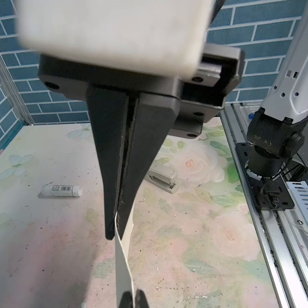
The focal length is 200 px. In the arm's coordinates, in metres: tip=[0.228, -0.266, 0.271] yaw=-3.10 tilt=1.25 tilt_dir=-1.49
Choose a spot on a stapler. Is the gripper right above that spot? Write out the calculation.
Stapler: pixel (163, 178)
Spot straight below the gripper: (129, 299)
Offset right in the picture ~ 0.050 m
Offset up in the picture ~ 0.303 m
Picture right, in the arm's axes = (cos(yaw), sin(yaw)) = (cos(-3.10), sin(-3.10)) = (-0.999, -0.042)
Picture up, in the arm's axes = (-sin(yaw), cos(yaw)) = (0.042, -0.999)
Move = offset right * picture right + offset up * picture up = 0.050 * (-0.999, -0.042) + 0.303 * (0.042, -0.999) = (-0.037, -0.305) m
New position = tip + move = (0.228, -0.266) + (-0.037, -0.305) = (0.191, -0.571) m
Distance to move = sqrt((-0.037)**2 + (-0.305)**2) = 0.307 m
Lined up (within 0.02 m)? 0.307 >= 0.02, so no
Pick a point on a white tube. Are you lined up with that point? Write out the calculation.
White tube: pixel (61, 190)
Spot straight below the gripper: (129, 299)
Offset right in the picture ~ -0.196 m
Offset up in the picture ~ 0.306 m
Picture right, in the arm's axes = (cos(yaw), sin(yaw)) = (cos(-3.10), sin(-3.10)) = (-0.999, -0.042)
Picture up, in the arm's axes = (-sin(yaw), cos(yaw)) = (0.042, -0.999)
Move = offset right * picture right + offset up * picture up = -0.196 * (-0.999, -0.042) + 0.306 * (0.042, -0.999) = (0.209, -0.297) m
New position = tip + move = (0.228, -0.266) + (0.209, -0.297) = (0.437, -0.563) m
Distance to move = sqrt(0.209**2 + (-0.297)**2) = 0.363 m
Lined up (within 0.02 m)? 0.363 >= 0.02, so no
